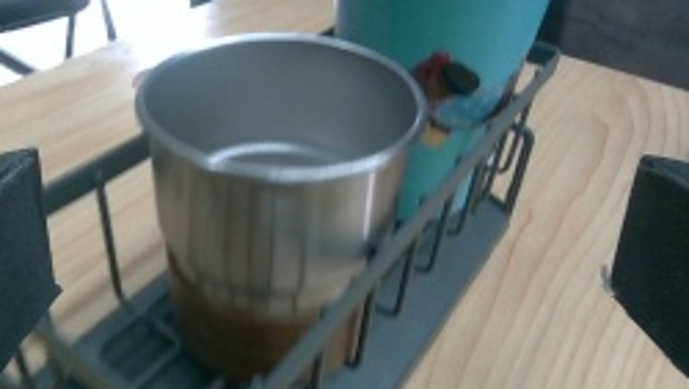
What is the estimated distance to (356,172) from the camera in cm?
13.6

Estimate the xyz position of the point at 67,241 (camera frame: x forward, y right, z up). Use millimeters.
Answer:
(286, -139, -24)

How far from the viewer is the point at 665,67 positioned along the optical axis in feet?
3.978

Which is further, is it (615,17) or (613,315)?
(615,17)

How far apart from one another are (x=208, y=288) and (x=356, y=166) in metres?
0.056

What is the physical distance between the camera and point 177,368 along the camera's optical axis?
7.45 inches

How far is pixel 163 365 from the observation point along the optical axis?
0.188m

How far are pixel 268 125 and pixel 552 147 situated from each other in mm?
254

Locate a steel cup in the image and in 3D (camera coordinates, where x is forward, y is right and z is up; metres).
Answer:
[276,200], at (0.135, -0.016, -0.001)

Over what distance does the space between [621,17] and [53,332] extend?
51.10 inches

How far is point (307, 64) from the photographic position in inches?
7.58

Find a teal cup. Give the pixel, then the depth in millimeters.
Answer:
(442, 20), 188 millimeters

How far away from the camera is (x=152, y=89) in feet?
0.536

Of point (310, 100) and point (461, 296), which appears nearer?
point (310, 100)

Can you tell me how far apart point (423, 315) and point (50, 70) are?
1.088 feet

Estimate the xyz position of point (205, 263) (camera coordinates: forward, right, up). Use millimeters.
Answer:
(154, -36, -18)

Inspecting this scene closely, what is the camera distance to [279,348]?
172mm

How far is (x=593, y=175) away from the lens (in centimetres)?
37.9

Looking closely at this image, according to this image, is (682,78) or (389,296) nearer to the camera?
(389,296)
